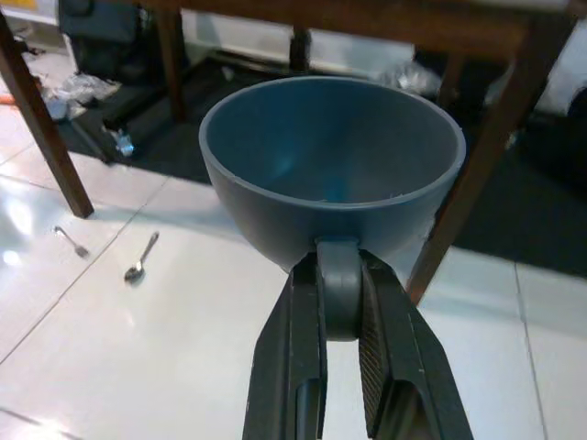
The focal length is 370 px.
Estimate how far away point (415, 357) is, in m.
0.07
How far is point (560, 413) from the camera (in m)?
0.72
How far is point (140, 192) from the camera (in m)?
1.12
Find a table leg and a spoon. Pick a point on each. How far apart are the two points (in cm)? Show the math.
Table leg: at (15, 72), depth ≈ 75.9 cm
Spoon: at (135, 272), depth ≈ 89.8 cm
Offset across the image ≈ 47.1 cm
Depth offset = 89.8 - 75.9 = 13.9 cm
Distance = √(offset across the image² + depth offset²) = √(47.1² + 13.9²) = 49.1 cm
